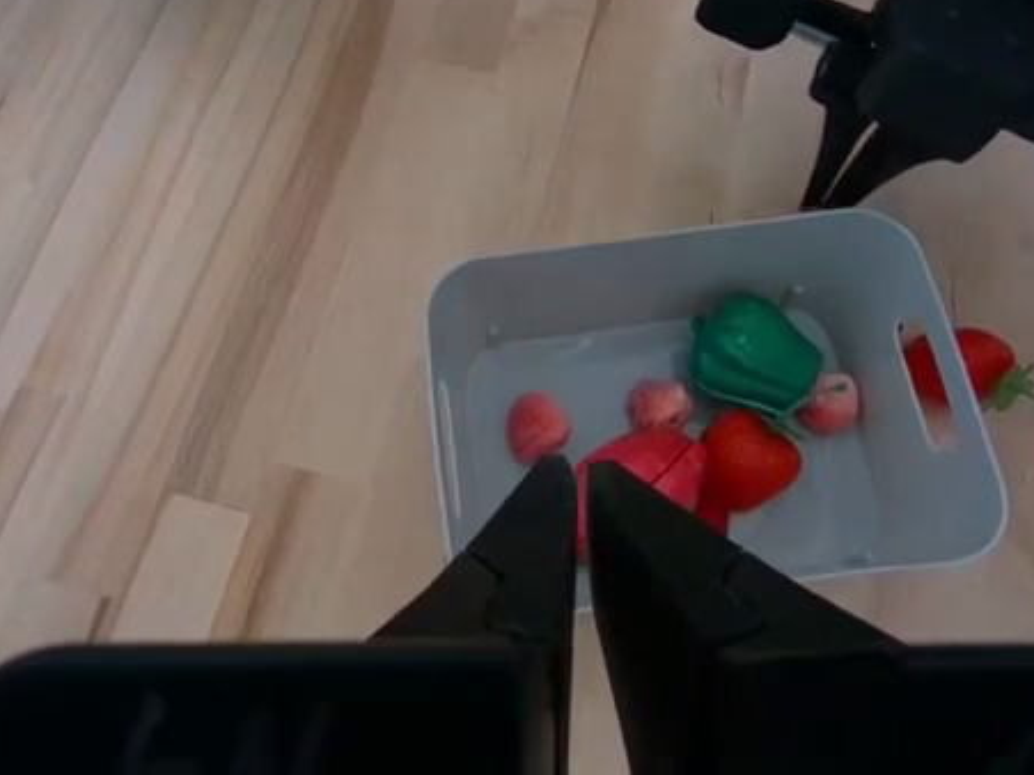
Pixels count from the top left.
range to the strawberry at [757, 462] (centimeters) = 31
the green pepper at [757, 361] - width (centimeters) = 6
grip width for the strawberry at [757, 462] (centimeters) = 4
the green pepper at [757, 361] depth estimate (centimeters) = 32
